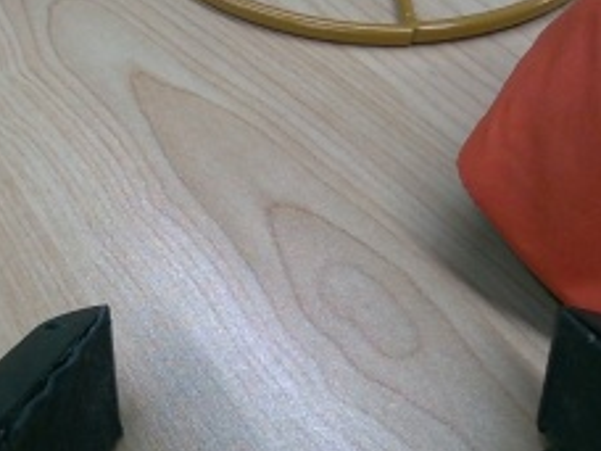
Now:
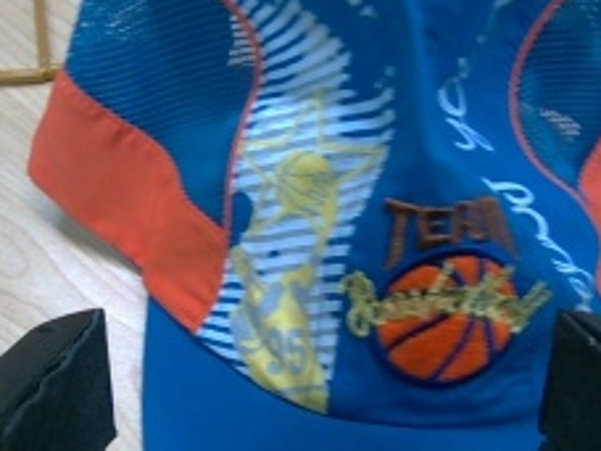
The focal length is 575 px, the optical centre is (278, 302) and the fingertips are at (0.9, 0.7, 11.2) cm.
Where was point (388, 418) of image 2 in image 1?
out of view
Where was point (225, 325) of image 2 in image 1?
out of view
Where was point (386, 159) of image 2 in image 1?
out of view
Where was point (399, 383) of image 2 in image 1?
out of view
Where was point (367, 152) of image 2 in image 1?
out of view
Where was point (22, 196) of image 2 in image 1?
[399, 218]
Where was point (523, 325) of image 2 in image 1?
out of view
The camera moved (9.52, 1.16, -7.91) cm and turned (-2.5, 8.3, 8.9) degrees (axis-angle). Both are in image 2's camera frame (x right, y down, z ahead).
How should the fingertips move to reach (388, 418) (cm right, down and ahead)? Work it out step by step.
Same point in image 1: out of view, so can't triangulate
Depth ≈ 13.4 cm
Right of the camera = (x - centre x) · depth / focal length = (388 - 278) · 13.4 / 575 = 2.6 cm
Down from the camera = (y - centre y) · depth / focal length = (418 - 302) · 13.4 / 575 = 2.7 cm
Offset = (right, down, depth) - fingertips = (2.6, 2.7, 13.4) - (0.9, 0.7, 11.2) = (1.7, 2.0, 2.2) cm
Would closing now pinch that exact spot? no
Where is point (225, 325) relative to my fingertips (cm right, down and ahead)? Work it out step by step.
Same point in image 1: out of view, so can't triangulate
Depth ≈ 15.4 cm
Right of the camera = (x - centre x) · depth / focal length = (225 - 278) · 15.4 / 575 = -1.4 cm
Down from the camera = (y - centre y) · depth / focal length = (325 - 302) · 15.4 / 575 = 0.6 cm
Offset = (right, down, depth) - fingertips = (-1.4, 0.6, 15.4) - (0.9, 0.7, 11.2) = (-2.3, -0.1, 4.2) cm
Would closing now pinch that exact spot? no
